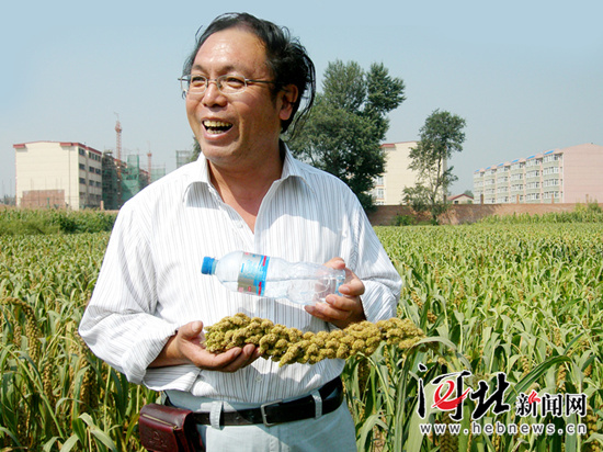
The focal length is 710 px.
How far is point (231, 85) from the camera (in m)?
1.203
